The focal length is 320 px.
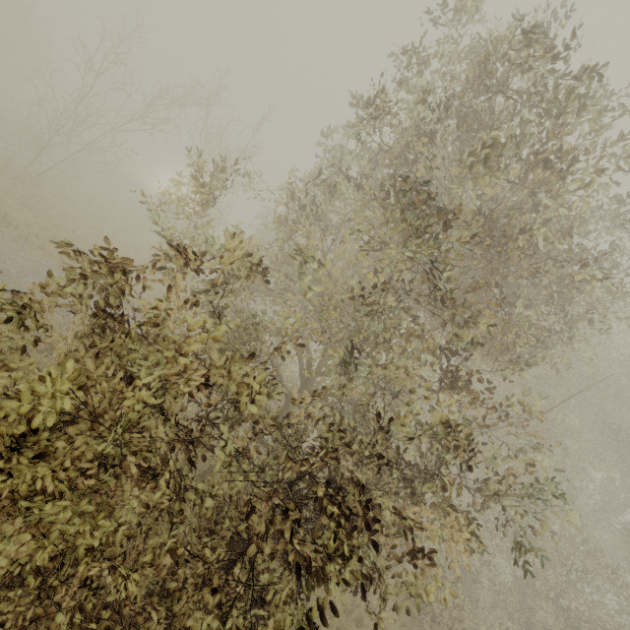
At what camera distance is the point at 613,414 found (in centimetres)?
1255

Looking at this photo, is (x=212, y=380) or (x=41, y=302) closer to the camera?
(x=212, y=380)

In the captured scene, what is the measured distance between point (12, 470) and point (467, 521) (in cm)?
553

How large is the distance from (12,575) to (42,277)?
11.0 m

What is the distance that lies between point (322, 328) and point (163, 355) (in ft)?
17.7

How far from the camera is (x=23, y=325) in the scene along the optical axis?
8.96ft

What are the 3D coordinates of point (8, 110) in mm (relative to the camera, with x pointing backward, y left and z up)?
(-21344, 20777, 13840)

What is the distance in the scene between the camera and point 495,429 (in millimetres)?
9234

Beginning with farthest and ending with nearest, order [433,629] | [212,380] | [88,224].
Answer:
[88,224] → [433,629] → [212,380]

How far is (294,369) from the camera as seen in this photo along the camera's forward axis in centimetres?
2514

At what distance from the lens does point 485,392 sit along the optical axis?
31.0ft

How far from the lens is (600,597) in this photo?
12.0m

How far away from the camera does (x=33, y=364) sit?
124 inches

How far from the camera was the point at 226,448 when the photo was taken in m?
2.93

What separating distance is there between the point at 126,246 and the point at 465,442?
2099 cm

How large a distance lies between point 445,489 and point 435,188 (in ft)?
14.4

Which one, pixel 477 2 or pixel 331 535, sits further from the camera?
pixel 477 2

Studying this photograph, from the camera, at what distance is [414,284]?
26.1ft

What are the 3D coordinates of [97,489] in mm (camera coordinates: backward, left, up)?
(-3297, 2272, -1829)

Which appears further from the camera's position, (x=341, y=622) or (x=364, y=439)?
(x=341, y=622)

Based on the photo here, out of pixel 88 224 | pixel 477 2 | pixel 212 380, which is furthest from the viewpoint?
pixel 88 224
